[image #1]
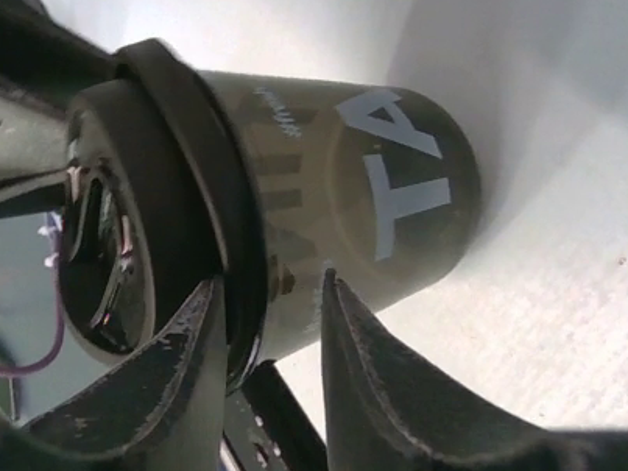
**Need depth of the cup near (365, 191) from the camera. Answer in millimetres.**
Seen from the camera, the cup near (365, 191) lies at a depth of 169 millimeters.

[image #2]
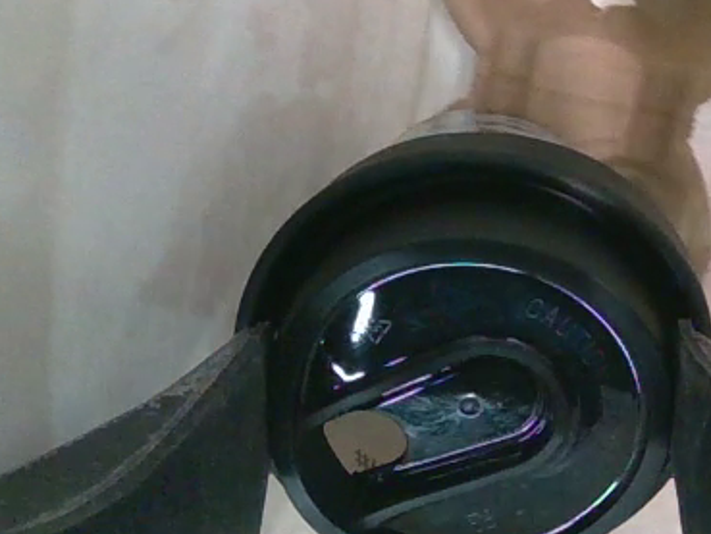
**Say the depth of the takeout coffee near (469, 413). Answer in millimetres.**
From the lens, the takeout coffee near (469, 413) is about 145 millimeters away.

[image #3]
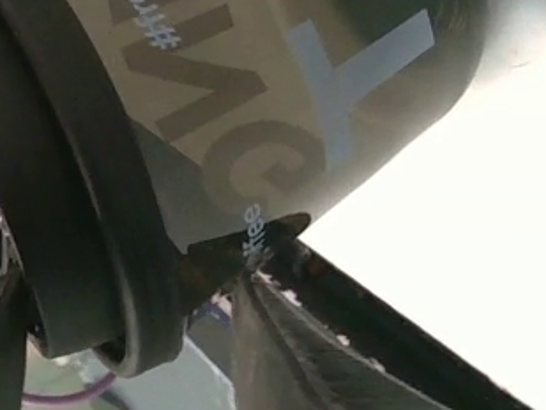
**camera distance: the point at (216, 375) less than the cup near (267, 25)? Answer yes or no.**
no

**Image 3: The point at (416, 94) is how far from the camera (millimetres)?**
The distance between the lens and the point at (416, 94) is 152 millimeters.

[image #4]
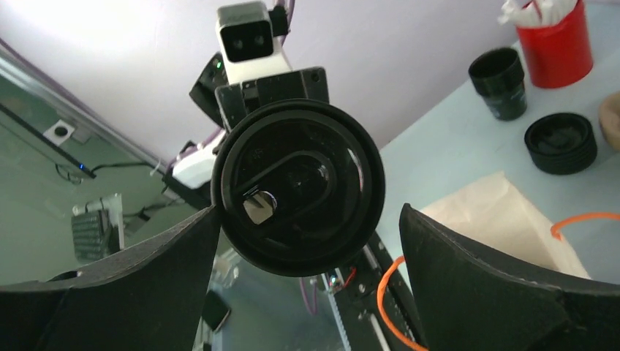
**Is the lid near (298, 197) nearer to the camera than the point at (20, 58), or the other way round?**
Looking at the point at (20, 58) and the lid near (298, 197), the camera sits closer to the lid near (298, 197).

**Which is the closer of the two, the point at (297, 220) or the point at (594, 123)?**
Weighing the point at (297, 220) against the point at (594, 123) for camera distance, the nearer is the point at (297, 220).

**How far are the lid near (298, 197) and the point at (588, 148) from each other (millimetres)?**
Measured point to point, the lid near (298, 197) and the point at (588, 148) are 548 millimeters apart.

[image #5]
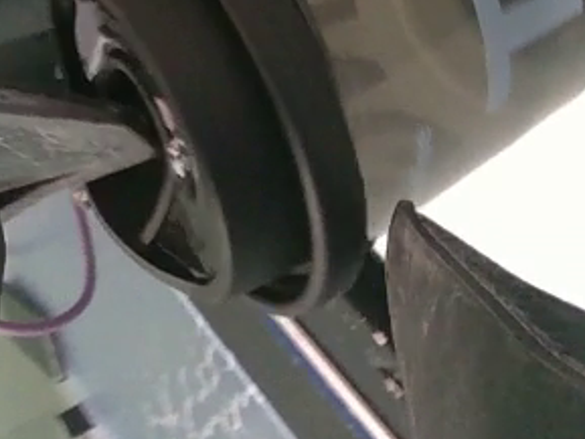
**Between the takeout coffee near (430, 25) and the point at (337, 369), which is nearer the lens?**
Measured from the camera, the closer of the point at (337, 369) and the takeout coffee near (430, 25) is the takeout coffee near (430, 25).

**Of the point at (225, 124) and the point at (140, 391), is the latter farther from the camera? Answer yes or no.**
yes

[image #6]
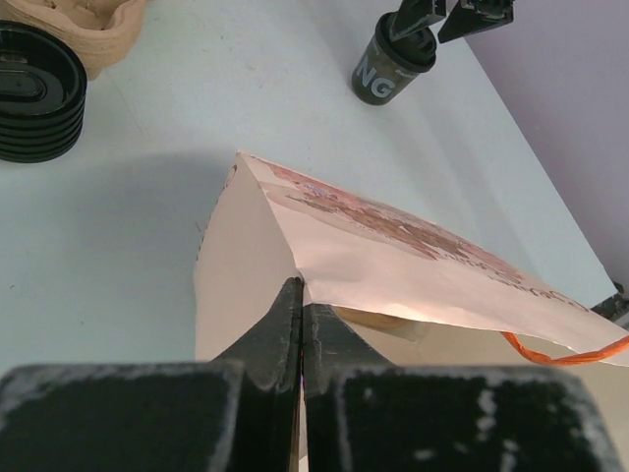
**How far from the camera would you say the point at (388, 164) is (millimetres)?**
From where the picture was taken, the point at (388, 164) is about 556 millimeters away.

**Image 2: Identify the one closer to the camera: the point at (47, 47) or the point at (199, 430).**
In the depth comparison of the point at (47, 47) and the point at (199, 430), the closer one is the point at (199, 430).

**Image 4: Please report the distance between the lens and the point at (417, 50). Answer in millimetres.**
In camera coordinates, the point at (417, 50) has a depth of 808 millimeters.

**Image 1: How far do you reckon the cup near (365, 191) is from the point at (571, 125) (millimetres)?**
The 3D distance between the cup near (365, 191) and the point at (571, 125) comes to 61 millimeters.

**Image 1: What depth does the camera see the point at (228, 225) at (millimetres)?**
The distance between the lens and the point at (228, 225) is 140 millimeters.

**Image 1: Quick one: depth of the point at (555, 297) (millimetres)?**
The point at (555, 297) has a depth from the camera of 197 millimeters.

